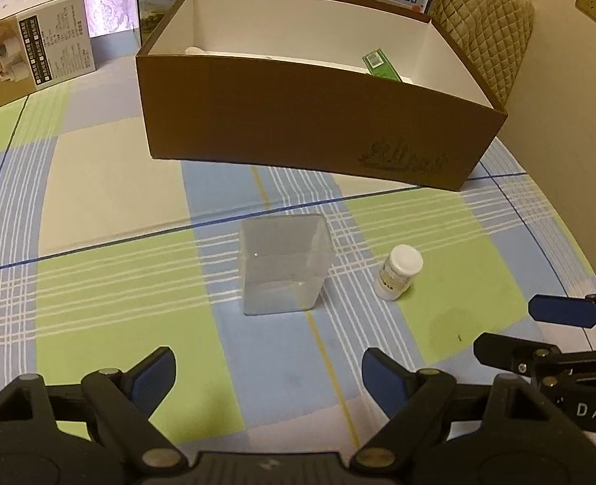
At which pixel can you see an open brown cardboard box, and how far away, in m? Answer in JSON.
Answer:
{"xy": [308, 118], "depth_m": 0.318}

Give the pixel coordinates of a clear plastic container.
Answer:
[283, 265]

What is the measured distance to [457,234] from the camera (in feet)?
1.185

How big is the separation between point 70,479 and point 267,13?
1.776 ft

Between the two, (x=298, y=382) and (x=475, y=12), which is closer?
(x=298, y=382)

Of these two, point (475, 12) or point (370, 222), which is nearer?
point (370, 222)

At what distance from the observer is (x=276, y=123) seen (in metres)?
0.322

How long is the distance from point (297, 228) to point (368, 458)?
0.570 feet

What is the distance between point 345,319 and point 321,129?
172 mm

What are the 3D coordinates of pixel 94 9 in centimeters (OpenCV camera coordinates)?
(-34.4, -41.8, 47.1)

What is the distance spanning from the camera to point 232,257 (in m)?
0.303

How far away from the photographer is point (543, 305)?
0.214 meters

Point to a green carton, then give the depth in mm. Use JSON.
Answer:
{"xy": [381, 64], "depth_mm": 424}

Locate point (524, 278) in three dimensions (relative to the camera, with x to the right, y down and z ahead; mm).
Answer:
(248, 35, 344)

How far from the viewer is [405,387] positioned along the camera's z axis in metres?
0.103

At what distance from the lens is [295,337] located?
27.2 centimetres

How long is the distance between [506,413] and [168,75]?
12.36 inches

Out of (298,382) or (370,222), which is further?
(370,222)

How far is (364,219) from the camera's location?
0.350 metres

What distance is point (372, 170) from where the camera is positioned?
0.375m

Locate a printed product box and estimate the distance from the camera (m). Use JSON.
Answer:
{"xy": [30, 55], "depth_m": 0.349}
